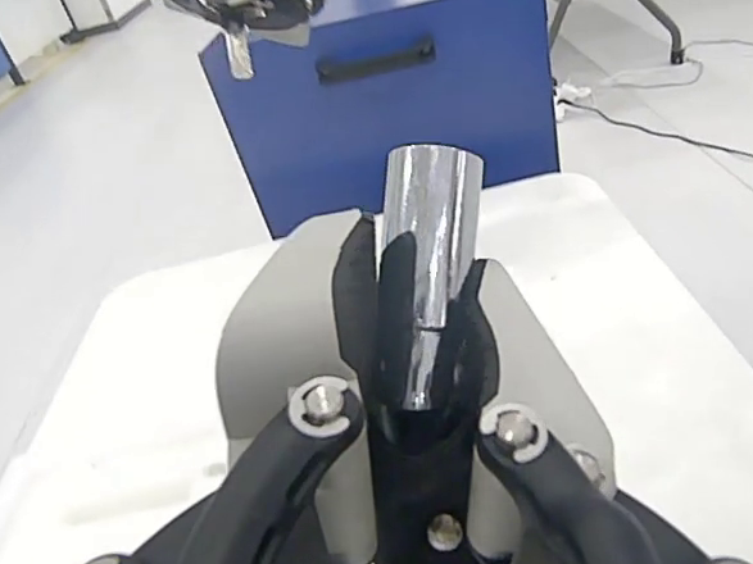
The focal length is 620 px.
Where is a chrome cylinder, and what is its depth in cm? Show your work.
Pixel: (430, 194)
Edge pixels: (409, 411), (437, 145)
Size in pixels = √((437 - 409)² + (411 - 145)²) = 267 px
True size ≈ 5.4 cm
Depth = focal length · true size / size in pixels = 620 · 5.4 / 267 = 12.5 cm
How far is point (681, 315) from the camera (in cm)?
50.8
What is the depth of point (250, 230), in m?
2.084
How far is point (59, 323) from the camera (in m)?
1.846
